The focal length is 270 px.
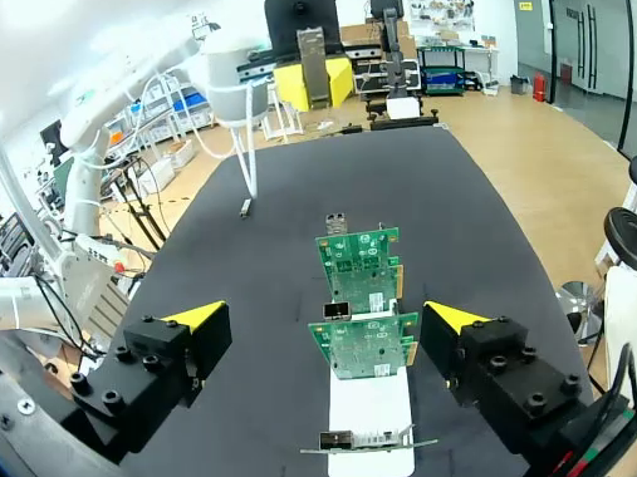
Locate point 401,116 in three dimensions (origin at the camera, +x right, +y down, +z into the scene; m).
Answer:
(0.722, -1.071, 2.073)

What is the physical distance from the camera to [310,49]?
4.71 inches

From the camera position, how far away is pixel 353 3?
247.1 centimetres

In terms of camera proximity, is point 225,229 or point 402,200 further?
point 225,229

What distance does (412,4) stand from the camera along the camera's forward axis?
243.2 cm

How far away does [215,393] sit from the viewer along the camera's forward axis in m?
0.26

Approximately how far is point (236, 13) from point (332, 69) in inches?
163.79

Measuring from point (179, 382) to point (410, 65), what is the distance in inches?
130.32

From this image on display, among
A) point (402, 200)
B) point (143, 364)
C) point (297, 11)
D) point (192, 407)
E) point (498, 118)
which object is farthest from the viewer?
point (498, 118)

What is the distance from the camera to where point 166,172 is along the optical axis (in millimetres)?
2794

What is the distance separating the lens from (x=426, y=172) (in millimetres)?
493

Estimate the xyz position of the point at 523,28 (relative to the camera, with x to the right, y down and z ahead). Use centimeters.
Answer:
(319.3, -323.8, 217.0)

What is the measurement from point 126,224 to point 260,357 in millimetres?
2876

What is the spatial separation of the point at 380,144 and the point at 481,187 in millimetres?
286

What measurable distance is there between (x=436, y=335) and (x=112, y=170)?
1.79m

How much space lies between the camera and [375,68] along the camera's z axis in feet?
8.83

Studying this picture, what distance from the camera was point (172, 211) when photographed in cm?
225.4

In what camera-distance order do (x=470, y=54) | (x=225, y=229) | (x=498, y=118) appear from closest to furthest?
(x=225, y=229) → (x=498, y=118) → (x=470, y=54)

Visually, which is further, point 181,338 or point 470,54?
point 470,54

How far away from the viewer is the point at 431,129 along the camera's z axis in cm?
63.6

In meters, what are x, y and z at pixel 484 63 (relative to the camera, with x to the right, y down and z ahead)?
(2.537, -2.658, 2.817)

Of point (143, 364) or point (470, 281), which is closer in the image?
point (143, 364)

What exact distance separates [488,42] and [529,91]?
41.04 inches
